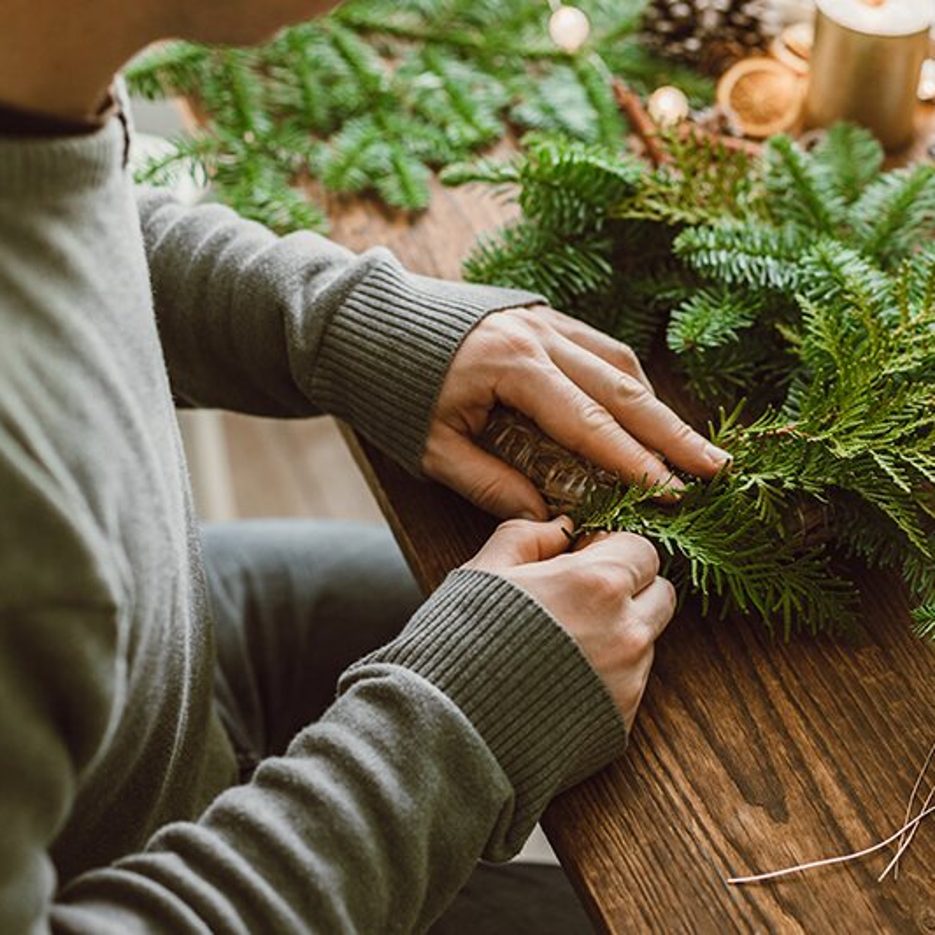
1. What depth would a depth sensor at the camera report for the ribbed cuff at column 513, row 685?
895 mm
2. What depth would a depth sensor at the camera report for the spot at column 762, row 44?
1274 mm
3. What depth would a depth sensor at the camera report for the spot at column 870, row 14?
1176 mm
